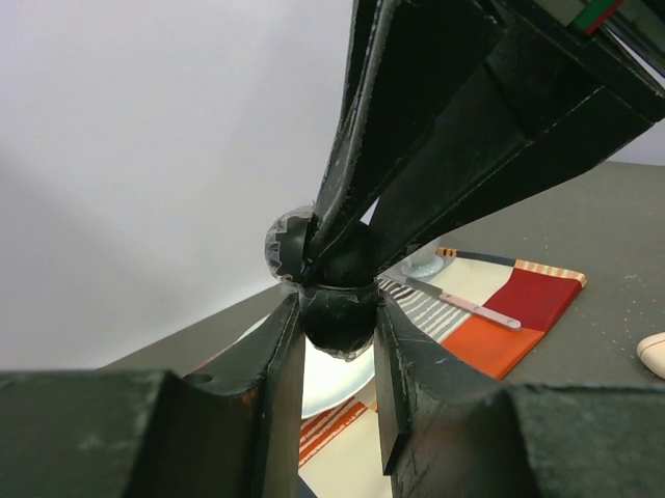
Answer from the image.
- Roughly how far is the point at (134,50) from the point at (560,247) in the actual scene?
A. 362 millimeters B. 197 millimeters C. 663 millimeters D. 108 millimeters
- C. 663 millimeters
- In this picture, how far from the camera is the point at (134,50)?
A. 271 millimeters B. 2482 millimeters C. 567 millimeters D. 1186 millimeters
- C. 567 millimeters
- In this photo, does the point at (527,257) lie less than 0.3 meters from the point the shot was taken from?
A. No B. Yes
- A. No
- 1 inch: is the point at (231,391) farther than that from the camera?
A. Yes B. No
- A. Yes
